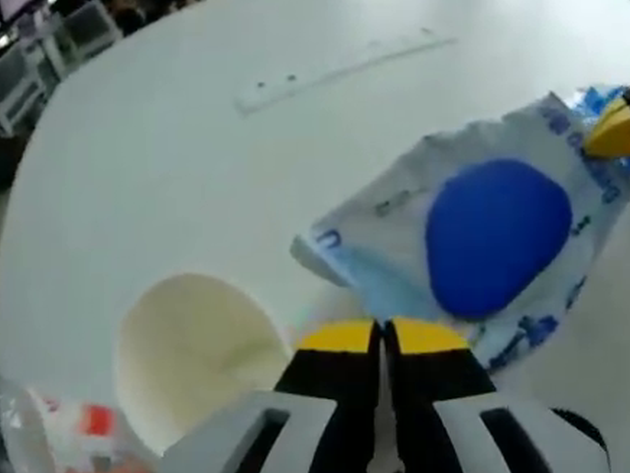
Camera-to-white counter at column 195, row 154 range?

258 mm

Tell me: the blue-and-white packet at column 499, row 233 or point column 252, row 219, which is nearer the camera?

The blue-and-white packet at column 499, row 233

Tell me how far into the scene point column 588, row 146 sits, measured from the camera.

132 mm

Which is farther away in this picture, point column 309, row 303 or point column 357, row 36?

Point column 357, row 36

